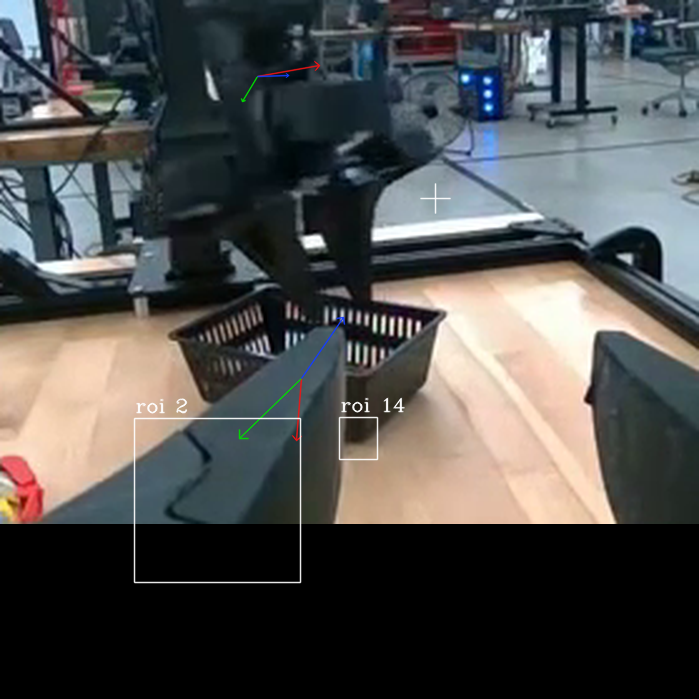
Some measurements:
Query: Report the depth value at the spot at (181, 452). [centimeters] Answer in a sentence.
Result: From the look of it, the spot at (181, 452) is 7.2 cm from the camera.
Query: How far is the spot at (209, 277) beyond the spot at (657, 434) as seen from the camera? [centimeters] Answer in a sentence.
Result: In this image, the spot at (209, 277) is behind the spot at (657, 434) by roughly 67.5 cm.
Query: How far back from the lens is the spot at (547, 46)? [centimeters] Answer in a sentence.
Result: The estimated depth of the spot at (547, 46) from the camera is 512.4 cm.
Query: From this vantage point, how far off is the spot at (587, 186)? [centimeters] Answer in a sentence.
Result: Measured from the camera, the spot at (587, 186) is 448.1 cm away.
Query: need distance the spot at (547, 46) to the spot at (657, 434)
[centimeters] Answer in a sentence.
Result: Measured point to point, the spot at (547, 46) and the spot at (657, 434) are 537.9 cm apart.
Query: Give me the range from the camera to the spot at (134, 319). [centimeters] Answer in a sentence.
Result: In camera coordinates, the spot at (134, 319) has a depth of 73.8 cm.
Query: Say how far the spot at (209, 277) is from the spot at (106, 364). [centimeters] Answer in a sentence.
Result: Taking depth into account, the spot at (209, 277) and the spot at (106, 364) are 14.5 cm apart.
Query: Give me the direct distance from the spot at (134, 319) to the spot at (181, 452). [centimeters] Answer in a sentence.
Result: The distance of the spot at (134, 319) from the spot at (181, 452) is about 69.0 cm.
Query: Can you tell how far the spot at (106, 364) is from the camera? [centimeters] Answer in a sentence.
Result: The distance from the camera to the spot at (106, 364) comes out to 64.4 cm.
